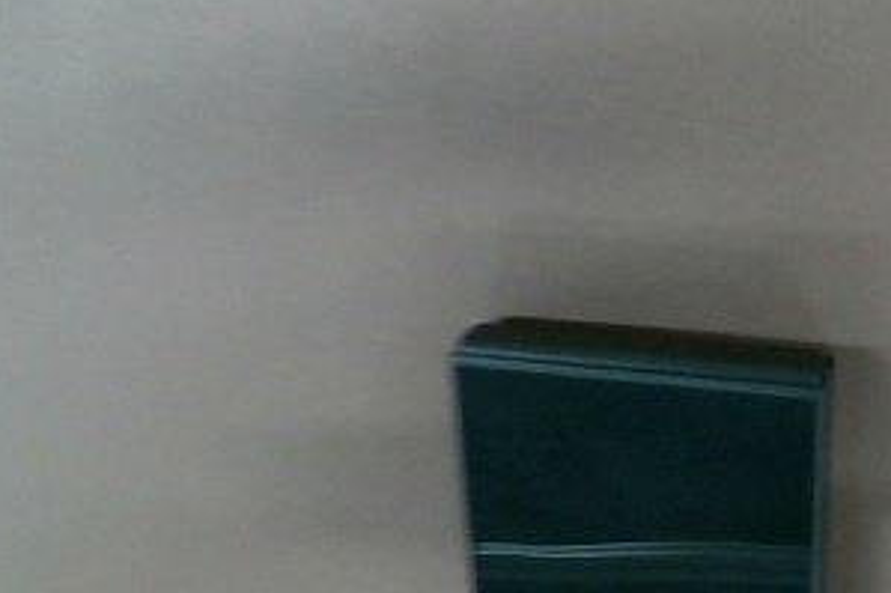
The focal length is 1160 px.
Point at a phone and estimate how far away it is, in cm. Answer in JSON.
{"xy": [642, 543], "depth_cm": 21.0}
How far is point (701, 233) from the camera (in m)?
0.21
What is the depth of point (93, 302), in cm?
26.5
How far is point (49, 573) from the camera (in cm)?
30.1
